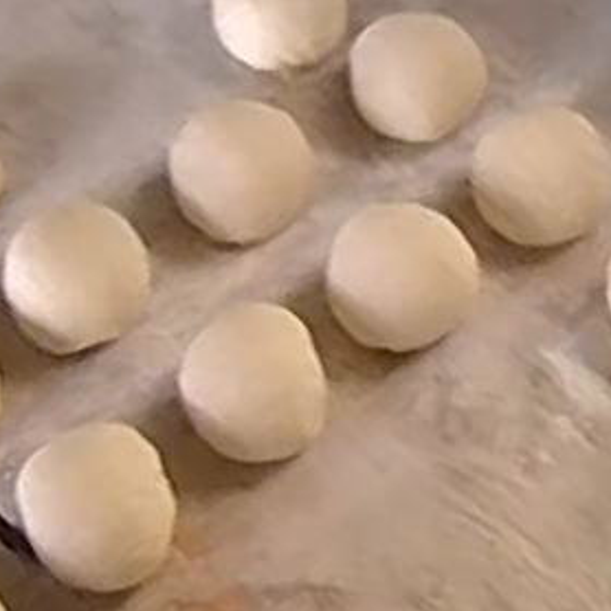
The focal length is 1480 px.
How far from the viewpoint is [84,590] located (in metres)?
0.572

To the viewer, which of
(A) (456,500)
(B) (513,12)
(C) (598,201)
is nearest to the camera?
(A) (456,500)

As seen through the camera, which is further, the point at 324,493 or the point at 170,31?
the point at 170,31

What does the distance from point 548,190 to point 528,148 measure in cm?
2.3

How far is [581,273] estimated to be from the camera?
665mm

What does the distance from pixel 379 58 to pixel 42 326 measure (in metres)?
0.206

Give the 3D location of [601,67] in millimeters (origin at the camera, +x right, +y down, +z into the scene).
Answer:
(145, -116, 735)

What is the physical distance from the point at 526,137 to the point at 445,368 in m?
0.123

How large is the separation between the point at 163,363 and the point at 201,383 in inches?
1.64

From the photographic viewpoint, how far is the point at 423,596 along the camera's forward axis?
0.581m

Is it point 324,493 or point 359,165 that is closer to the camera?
point 324,493

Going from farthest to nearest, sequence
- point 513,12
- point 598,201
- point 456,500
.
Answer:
point 513,12, point 598,201, point 456,500

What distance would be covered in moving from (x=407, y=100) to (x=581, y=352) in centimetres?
14.6

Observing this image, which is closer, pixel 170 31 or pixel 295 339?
pixel 295 339

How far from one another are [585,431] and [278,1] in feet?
0.833

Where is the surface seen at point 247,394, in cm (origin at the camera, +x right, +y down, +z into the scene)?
(-2.3, 3.6, 59.0)

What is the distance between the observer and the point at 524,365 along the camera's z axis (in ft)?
2.093

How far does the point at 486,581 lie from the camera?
1.916ft

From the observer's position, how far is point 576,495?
0.606m

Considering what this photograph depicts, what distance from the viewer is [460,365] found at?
0.635 meters

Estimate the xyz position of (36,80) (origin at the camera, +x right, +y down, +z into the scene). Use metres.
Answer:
(-0.128, -0.106, 0.710)

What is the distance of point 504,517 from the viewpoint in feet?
1.966

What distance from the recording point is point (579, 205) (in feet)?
2.220
